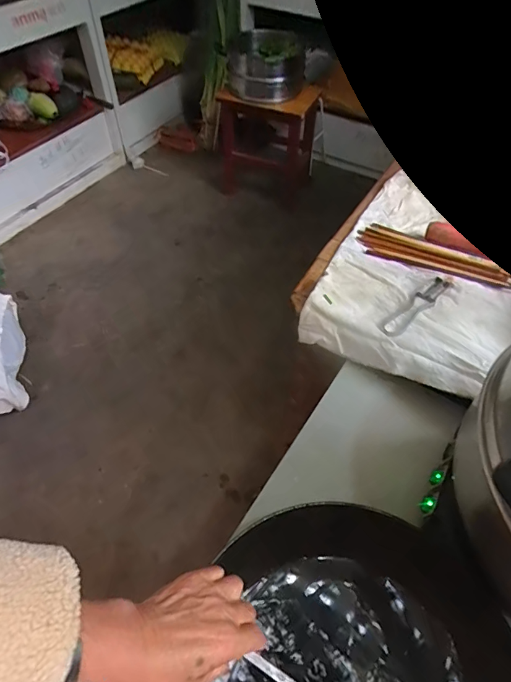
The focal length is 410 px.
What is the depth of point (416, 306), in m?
0.630
